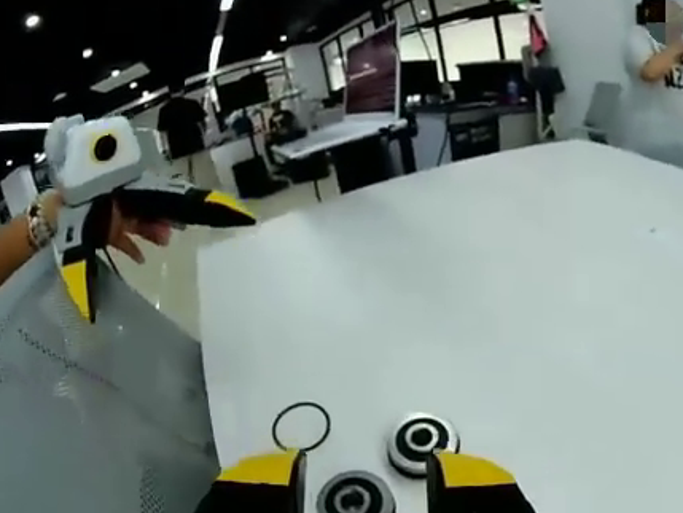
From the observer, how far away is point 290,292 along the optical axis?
14.87 inches

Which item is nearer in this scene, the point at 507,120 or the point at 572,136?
the point at 572,136

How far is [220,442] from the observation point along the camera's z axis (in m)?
0.212

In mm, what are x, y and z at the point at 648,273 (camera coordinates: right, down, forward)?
(337, 9, 257)

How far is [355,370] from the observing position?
252mm

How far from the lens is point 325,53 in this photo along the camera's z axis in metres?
4.782

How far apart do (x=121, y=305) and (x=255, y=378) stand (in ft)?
0.493

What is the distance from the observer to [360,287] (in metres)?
0.355

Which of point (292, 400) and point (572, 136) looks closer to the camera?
point (292, 400)

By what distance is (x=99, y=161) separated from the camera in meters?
0.215

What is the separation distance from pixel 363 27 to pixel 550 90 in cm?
324.9

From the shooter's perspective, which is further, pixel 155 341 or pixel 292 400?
pixel 155 341

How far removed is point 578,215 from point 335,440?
0.442 meters

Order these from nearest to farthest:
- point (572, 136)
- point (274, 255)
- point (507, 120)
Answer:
point (274, 255), point (572, 136), point (507, 120)

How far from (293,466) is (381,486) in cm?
9.0

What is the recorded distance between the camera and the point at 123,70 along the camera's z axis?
3.191 meters

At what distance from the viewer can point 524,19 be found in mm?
2174

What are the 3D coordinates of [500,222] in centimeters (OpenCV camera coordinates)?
(21.7, -5.1, 42.5)

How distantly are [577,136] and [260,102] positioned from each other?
9.381 ft

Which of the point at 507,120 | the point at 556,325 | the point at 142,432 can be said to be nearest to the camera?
the point at 142,432

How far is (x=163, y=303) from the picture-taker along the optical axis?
2.043 m

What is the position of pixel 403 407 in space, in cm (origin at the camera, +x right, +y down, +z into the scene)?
(4.2, 10.3, 21.2)

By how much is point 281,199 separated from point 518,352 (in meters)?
3.246
